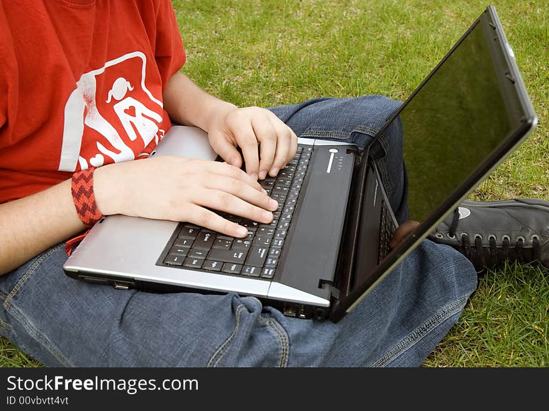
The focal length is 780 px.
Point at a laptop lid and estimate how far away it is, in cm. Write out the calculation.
Location: (452, 136)
Edges: (335, 320), (505, 36)
Apparent size = sqrt((505 - 335)**2 + (320 - 36)**2) = 331 px
True size ~ 31.0 cm
Depth = focal length * true size / apparent size = 780 * 31.0 / 331 = 73.1 cm
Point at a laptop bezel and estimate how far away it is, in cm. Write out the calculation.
Location: (459, 190)
Edges: (337, 320), (511, 50)
Apparent size = sqrt((511 - 337)**2 + (320 - 50)**2) = 321 px
True size ~ 27.8 cm
Depth = focal length * true size / apparent size = 780 * 27.8 / 321 = 67.6 cm
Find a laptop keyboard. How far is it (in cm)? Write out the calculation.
Location: (257, 238)
Edges: (160, 264), (311, 153)
Apparent size = sqrt((311 - 160)**2 + (264 - 153)**2) = 187 px
True size ~ 18.6 cm
Depth = focal length * true size / apparent size = 780 * 18.6 / 187 = 77.6 cm
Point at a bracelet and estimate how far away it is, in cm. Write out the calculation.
Location: (85, 197)
Edges: (80, 171), (90, 226)
Apparent size = sqrt((90 - 80)**2 + (226 - 171)**2) = 56 px
True size ~ 5.8 cm
Depth = focal length * true size / apparent size = 780 * 5.8 / 56 = 80.8 cm
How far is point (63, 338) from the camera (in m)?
0.77
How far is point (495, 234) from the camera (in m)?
0.98
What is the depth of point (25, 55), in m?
0.75
